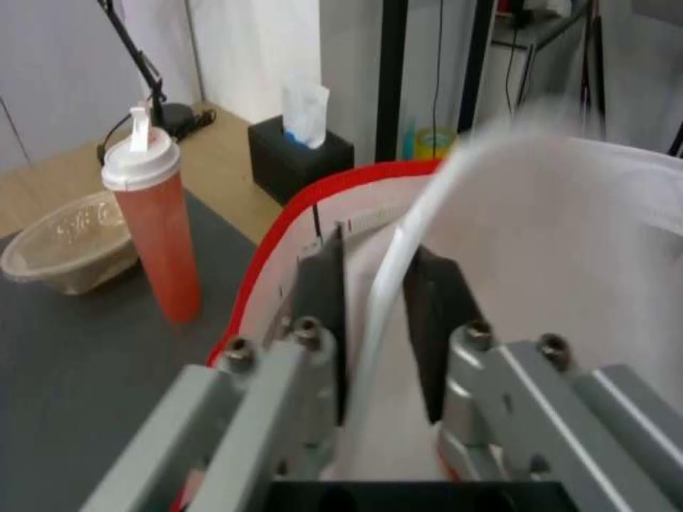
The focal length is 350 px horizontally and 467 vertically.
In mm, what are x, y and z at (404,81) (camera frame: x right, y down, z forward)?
(175, -374, 980)

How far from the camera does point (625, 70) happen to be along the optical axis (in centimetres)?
229.5

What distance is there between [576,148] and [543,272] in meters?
0.05

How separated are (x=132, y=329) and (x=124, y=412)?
11.0 centimetres

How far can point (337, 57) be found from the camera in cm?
78.3

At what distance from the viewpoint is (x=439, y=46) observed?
41.80 inches

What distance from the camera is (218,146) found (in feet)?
2.93

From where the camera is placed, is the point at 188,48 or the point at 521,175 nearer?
the point at 521,175

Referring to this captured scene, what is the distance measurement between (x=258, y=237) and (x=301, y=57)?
13.73 inches

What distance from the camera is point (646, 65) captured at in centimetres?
221.8

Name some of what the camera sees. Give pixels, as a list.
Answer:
- white loop handle [399,270]

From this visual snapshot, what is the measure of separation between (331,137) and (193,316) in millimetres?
365

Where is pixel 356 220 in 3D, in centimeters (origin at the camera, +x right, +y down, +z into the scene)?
(0.7, -1.3, 17.0)

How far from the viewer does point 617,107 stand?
2390 mm

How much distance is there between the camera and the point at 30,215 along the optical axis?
67.9 centimetres

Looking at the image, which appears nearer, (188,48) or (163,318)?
(163,318)

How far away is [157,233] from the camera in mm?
428

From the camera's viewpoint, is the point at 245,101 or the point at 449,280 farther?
the point at 245,101
